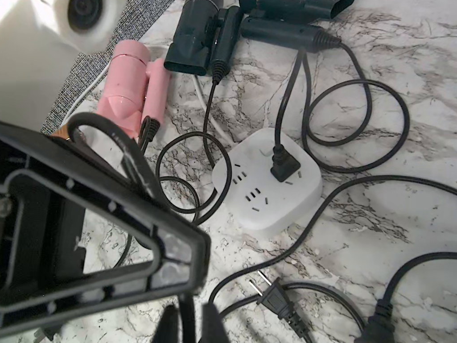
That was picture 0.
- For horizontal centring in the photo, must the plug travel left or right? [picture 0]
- Left
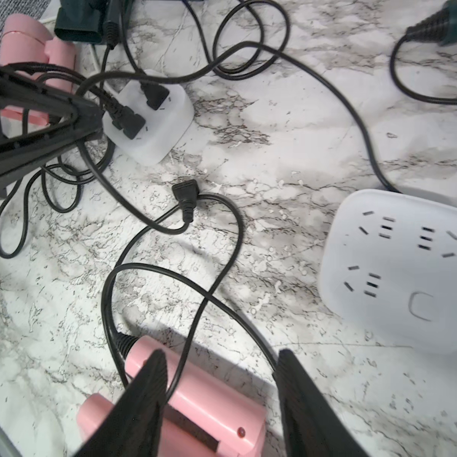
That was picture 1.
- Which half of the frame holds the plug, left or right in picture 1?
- Left
